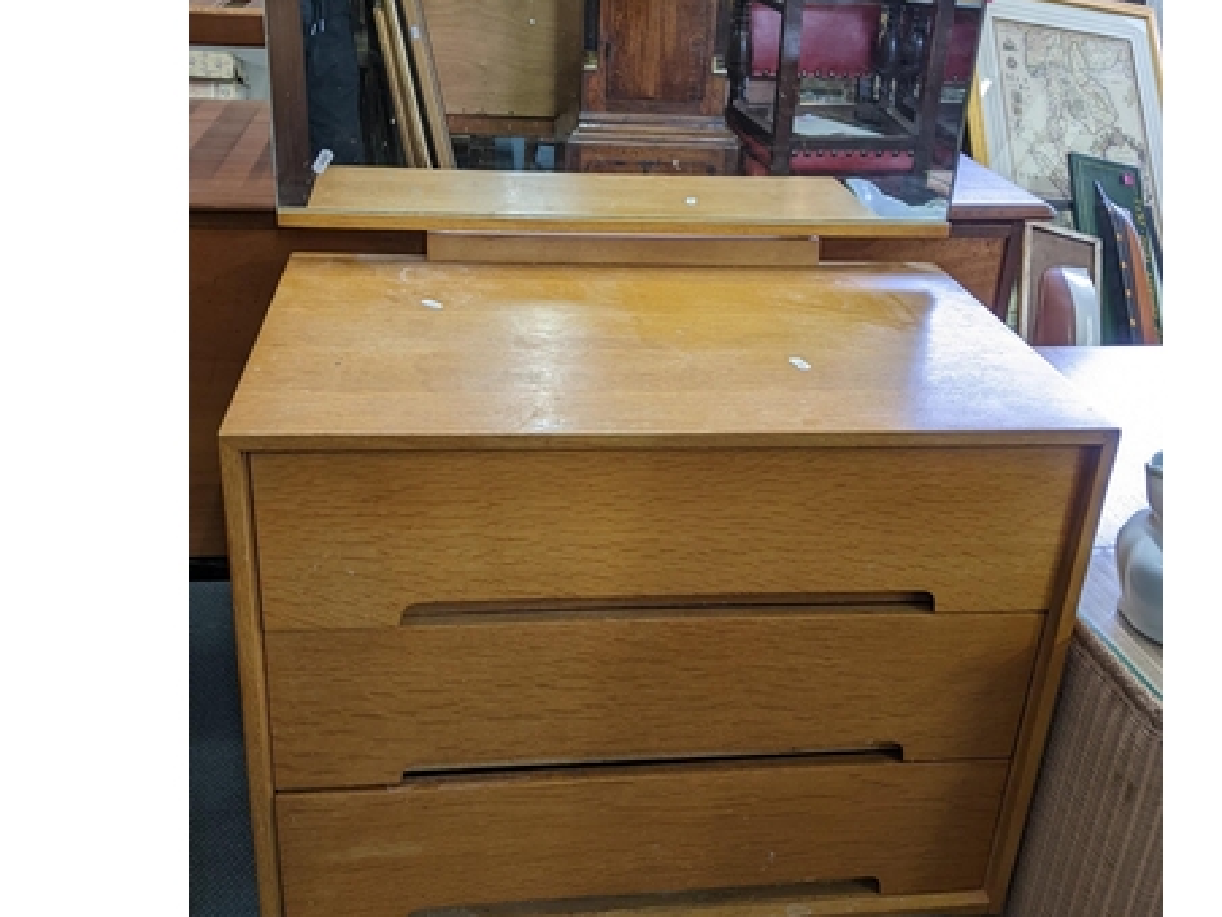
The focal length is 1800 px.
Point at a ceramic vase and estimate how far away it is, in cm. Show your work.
Location: (1144, 558)
Edges: (1142, 631), (1155, 453)
Span in the image = sqrt((1155 - 1142)**2 + (631 - 453)**2) = 178 px
Actual span ~ 17.3 cm
Distance = focal length * actual span / span in the image = 1800 * 17.3 / 178 = 174.9 cm
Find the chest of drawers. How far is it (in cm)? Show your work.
Location: (644, 596)
Edges: (239, 637), (1090, 547)
Span in the image = sqrt((1090 - 239)**2 + (637 - 547)**2) = 856 px
Actual span ~ 82.0 cm
Distance = focal length * actual span / span in the image = 1800 * 82.0 / 856 = 172.4 cm
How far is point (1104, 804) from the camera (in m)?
1.748
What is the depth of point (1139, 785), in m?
1.697
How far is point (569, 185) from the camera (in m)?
1.973
